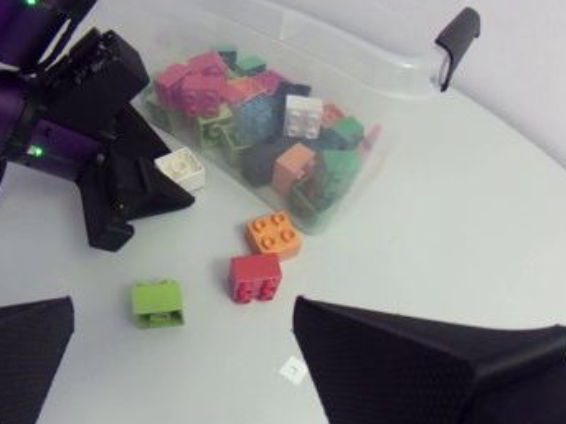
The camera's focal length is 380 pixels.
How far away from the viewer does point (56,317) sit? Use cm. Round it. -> 8
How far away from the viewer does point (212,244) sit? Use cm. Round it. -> 28
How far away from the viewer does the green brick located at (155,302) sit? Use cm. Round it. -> 22
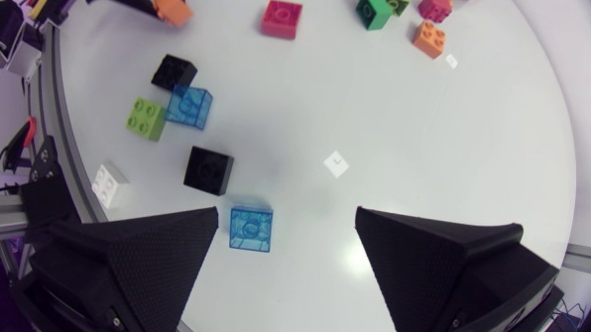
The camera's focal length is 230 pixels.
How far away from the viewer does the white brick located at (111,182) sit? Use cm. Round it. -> 16
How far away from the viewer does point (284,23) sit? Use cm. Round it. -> 17
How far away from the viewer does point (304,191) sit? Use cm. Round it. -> 19
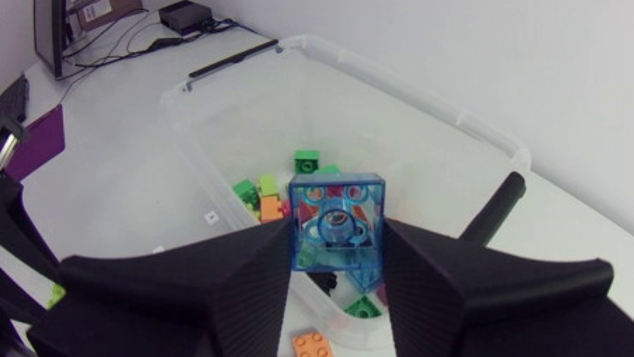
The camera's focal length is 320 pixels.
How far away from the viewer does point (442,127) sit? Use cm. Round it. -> 25
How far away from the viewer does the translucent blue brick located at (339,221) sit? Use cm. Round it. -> 10
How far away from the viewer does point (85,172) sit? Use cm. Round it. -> 46
